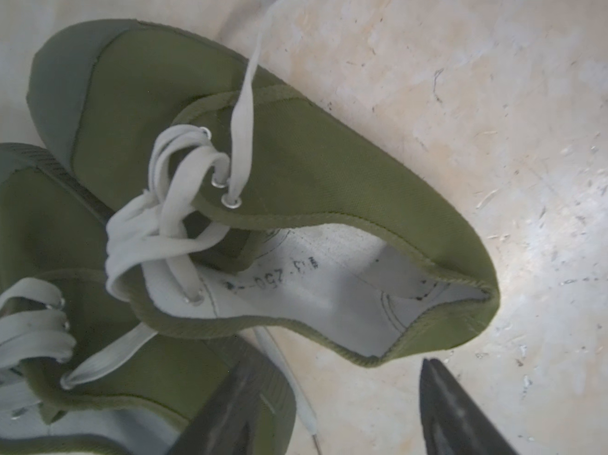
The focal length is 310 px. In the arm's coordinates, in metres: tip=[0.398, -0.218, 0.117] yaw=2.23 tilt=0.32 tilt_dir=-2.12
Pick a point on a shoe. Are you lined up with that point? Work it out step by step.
Shoe: pixel (72, 379)
Spot straight below the gripper: (345, 255)
Gap right in the picture ≈ -0.125 m
Gap up in the picture ≈ -0.039 m
Picture right, in the arm's axes = (cos(yaw), sin(yaw)) = (cos(2.23), sin(2.23)) = (-0.612, 0.790)
Picture up, in the arm's axes = (-sin(yaw), cos(yaw)) = (-0.790, -0.612)
Move = gap right × picture right + gap up × picture up = -0.125 × (-0.612, 0.790) + (-0.039) × (-0.790, -0.612) = (0.107, -0.075) m
Target = tip + move = (0.398, -0.218) + (0.107, -0.075) = (0.505, -0.293) m
Length of the move = √(0.107² + (-0.075)²) = 0.131 m
Lined up (within 0.02 m)? 0.131 ≥ 0.02, so no
